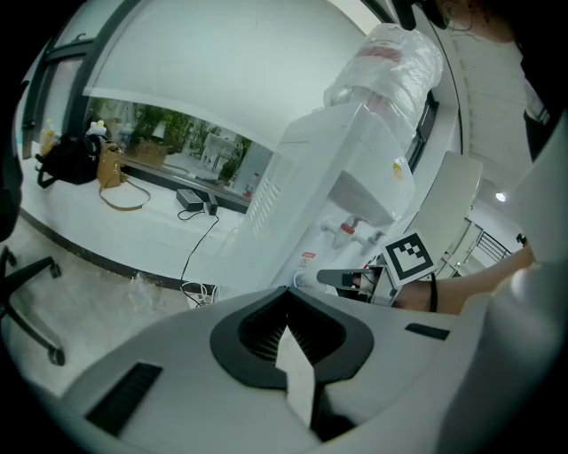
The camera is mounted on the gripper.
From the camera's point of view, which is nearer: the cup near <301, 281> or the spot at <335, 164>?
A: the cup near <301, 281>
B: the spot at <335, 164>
B: the spot at <335, 164>
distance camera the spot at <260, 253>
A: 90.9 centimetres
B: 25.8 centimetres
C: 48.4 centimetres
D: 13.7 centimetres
B: 25.8 centimetres
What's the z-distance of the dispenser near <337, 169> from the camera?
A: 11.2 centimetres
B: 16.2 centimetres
B: 16.2 centimetres
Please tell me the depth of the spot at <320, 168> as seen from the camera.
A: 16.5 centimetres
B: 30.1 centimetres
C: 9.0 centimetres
A: 16.5 centimetres
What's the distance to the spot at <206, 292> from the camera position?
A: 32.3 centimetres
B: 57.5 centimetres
B: 57.5 centimetres
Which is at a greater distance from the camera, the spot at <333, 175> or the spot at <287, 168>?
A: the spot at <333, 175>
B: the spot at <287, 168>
B: the spot at <287, 168>
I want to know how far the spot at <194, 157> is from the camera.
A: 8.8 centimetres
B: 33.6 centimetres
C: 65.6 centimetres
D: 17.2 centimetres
C: 65.6 centimetres
